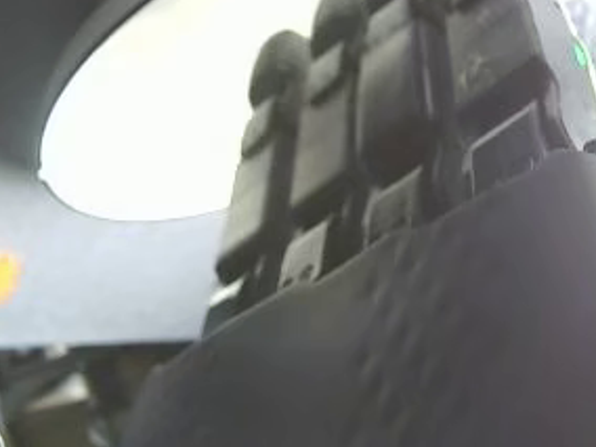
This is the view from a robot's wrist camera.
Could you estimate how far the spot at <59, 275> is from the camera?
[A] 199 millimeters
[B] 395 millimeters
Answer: B
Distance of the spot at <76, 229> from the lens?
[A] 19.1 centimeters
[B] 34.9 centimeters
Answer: B
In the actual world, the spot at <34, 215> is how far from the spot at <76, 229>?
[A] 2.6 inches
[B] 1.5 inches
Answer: B
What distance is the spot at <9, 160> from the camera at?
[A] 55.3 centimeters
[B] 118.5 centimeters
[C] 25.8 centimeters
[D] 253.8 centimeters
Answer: C
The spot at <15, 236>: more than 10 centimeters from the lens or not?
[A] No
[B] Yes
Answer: B
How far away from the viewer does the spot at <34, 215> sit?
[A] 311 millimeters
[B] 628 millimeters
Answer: A
